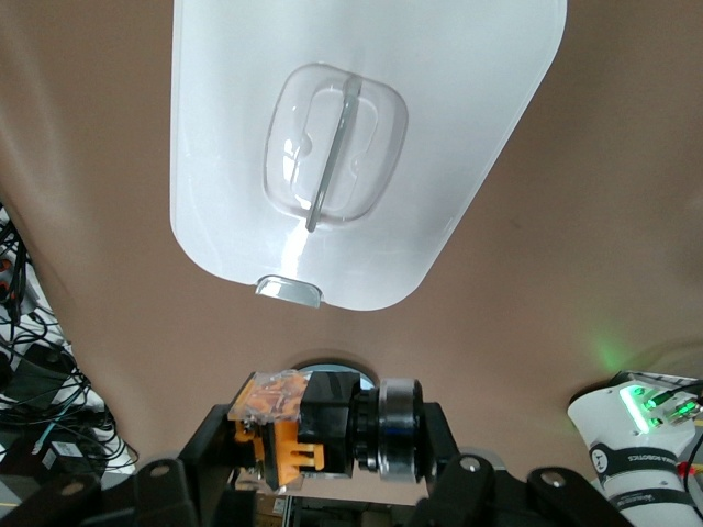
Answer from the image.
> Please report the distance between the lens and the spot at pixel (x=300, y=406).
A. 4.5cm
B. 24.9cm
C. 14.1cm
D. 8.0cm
C.
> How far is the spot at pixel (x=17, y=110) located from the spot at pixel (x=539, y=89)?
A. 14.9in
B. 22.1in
B.
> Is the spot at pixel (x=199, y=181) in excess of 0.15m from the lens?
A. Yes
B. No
A.
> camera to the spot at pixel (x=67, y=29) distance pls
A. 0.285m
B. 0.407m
B.
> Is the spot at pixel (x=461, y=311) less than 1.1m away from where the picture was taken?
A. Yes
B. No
A.
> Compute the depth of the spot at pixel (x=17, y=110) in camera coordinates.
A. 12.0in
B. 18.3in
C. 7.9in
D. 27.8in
B.
